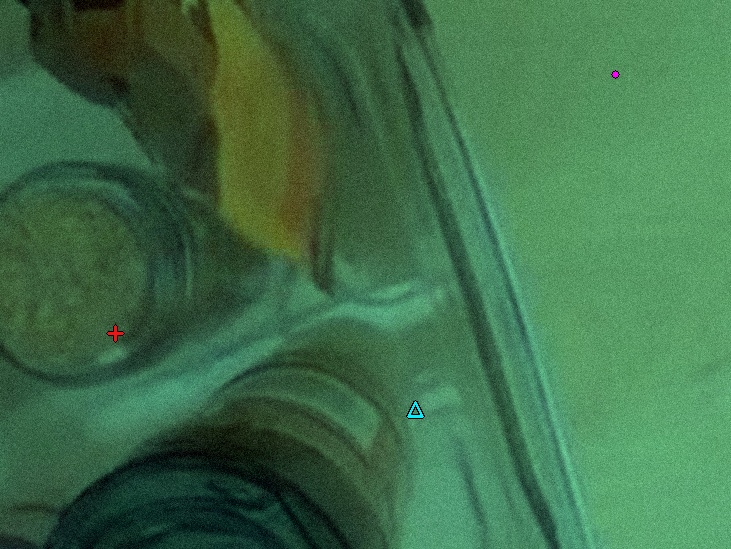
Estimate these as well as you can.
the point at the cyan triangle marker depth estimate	24.2 centimetres
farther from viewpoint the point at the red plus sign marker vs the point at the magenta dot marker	the point at the magenta dot marker
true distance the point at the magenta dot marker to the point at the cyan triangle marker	8.0 centimetres
